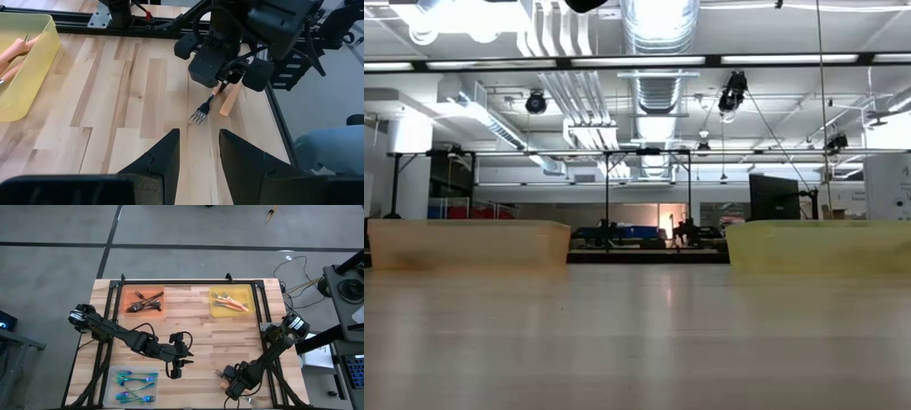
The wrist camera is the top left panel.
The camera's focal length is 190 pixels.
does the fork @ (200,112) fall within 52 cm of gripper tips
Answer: Yes
